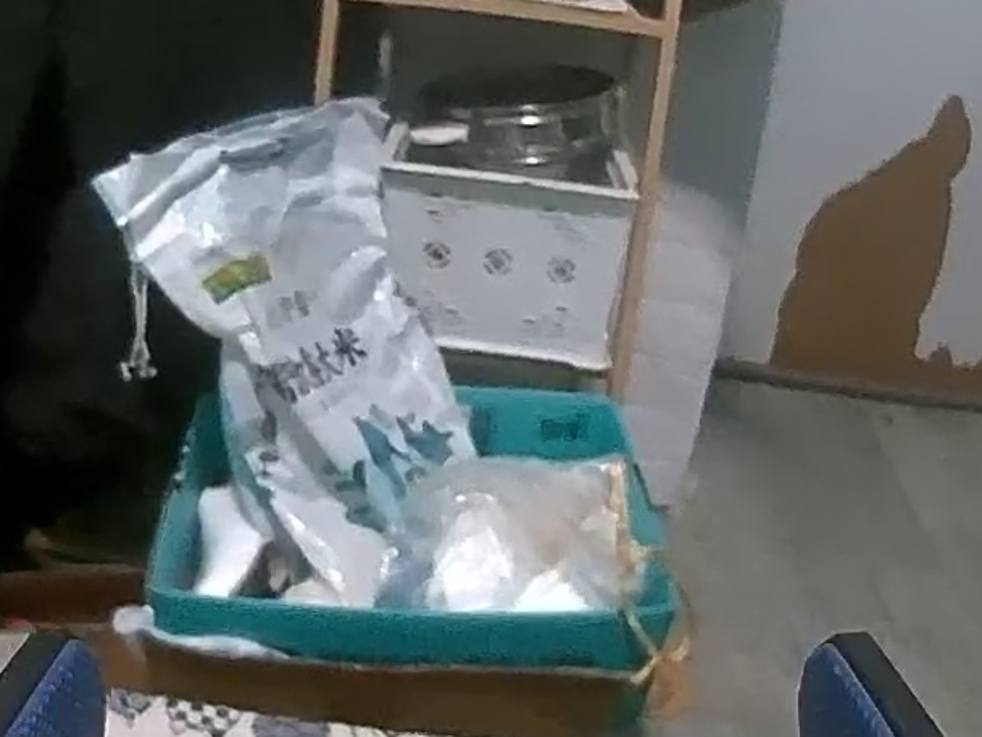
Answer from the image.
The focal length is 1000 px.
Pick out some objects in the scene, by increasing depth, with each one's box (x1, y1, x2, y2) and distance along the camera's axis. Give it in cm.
1. white storage box: [384, 129, 639, 373]; 85.4 cm
2. teal plastic basket: [147, 389, 676, 674]; 86.6 cm

